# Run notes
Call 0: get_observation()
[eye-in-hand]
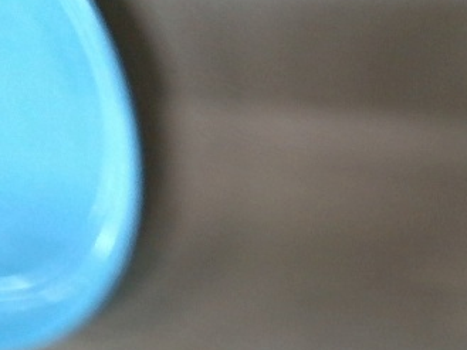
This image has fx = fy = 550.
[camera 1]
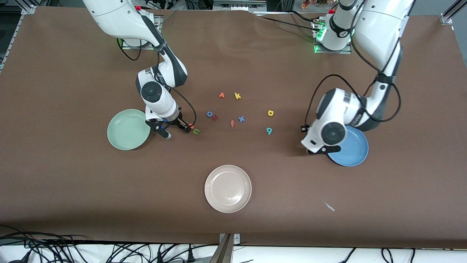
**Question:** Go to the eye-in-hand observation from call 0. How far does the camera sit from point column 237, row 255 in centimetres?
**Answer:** 20.6 centimetres

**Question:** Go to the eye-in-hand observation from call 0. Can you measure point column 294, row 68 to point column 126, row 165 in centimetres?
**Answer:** 6.2 centimetres

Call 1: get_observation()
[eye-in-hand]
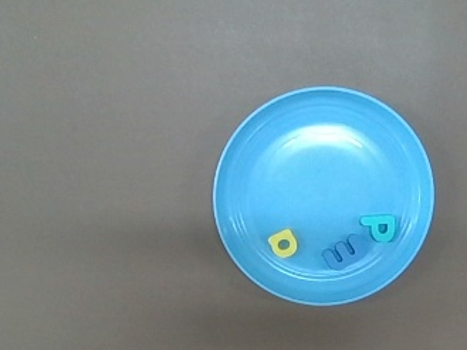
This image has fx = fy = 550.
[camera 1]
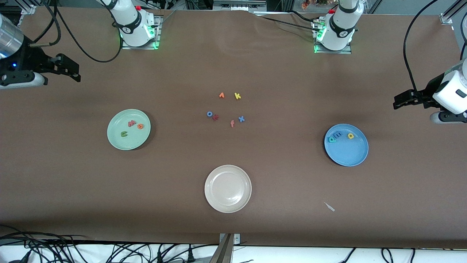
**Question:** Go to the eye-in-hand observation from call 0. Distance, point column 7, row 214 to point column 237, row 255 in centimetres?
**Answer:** 9.1 centimetres

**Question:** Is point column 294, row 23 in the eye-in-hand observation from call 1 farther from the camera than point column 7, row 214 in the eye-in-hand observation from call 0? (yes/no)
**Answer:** yes

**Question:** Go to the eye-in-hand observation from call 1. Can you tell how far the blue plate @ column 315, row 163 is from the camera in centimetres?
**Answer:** 50.6 centimetres

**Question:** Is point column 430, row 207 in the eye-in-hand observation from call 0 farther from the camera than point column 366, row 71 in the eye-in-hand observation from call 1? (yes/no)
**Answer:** no

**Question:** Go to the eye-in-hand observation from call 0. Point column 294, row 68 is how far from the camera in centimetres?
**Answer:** 17.6 centimetres

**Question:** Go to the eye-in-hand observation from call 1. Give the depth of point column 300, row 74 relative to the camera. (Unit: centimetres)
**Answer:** 50.5 centimetres

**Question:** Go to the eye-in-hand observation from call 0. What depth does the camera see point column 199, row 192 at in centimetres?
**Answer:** 20.0 centimetres

